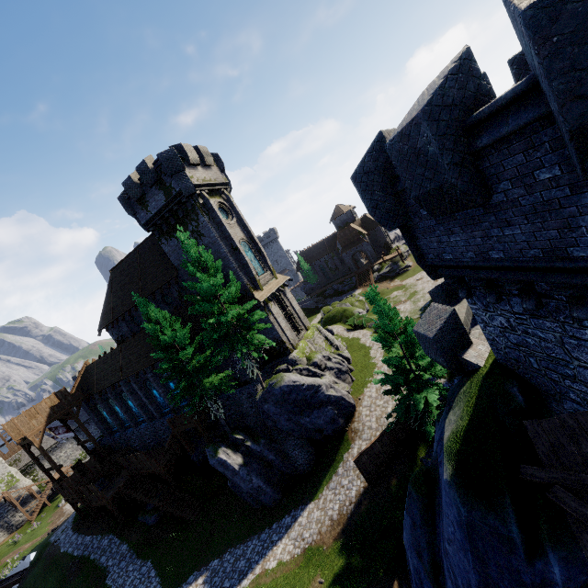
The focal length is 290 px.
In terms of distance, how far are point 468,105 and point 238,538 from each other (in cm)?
2864

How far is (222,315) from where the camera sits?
808 inches

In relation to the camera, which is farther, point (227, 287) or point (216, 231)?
point (216, 231)

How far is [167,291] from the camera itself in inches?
1161

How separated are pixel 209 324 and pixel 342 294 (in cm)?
4223

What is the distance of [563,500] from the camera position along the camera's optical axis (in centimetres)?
458

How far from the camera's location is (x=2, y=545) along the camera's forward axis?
146 feet

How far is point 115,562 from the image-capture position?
25547mm

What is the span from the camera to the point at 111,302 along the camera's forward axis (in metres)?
34.0

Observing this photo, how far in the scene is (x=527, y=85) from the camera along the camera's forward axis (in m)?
3.53

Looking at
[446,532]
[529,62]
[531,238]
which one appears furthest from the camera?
[446,532]

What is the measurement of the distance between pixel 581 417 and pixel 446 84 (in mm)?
6470

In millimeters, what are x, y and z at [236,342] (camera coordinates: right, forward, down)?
(-4016, 20562, 3374)

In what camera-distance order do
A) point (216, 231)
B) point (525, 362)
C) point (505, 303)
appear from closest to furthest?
point (505, 303) < point (525, 362) < point (216, 231)

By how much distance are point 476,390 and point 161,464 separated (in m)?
30.7

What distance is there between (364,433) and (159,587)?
19138 mm

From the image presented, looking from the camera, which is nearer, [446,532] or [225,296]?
[446,532]

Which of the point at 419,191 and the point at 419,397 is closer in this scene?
the point at 419,191

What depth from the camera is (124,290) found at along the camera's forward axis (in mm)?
32844

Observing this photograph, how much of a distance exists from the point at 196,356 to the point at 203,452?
38.4 ft

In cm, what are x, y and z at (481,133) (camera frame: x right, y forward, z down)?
(283, 442, -241)

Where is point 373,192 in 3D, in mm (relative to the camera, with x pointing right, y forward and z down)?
(2096, 7754, -2678)

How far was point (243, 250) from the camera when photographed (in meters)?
27.7
